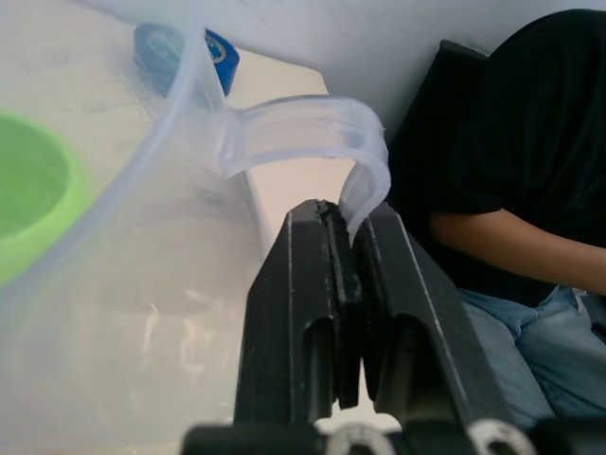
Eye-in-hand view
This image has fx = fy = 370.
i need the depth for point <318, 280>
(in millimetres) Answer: approx. 62 mm
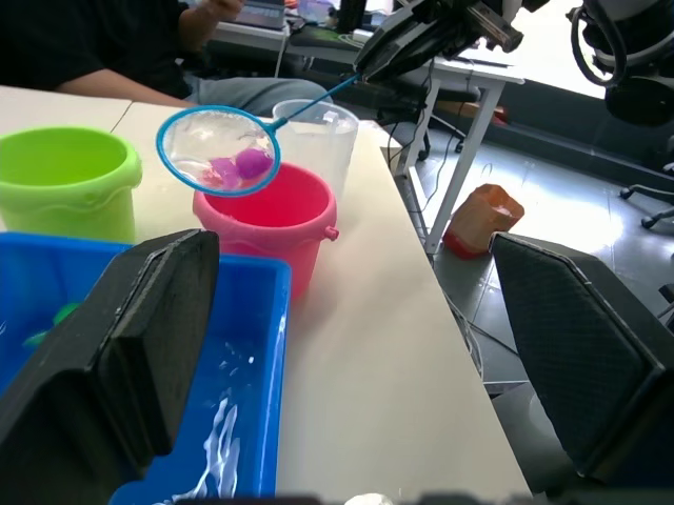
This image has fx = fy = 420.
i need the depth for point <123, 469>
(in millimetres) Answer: approx. 66 mm
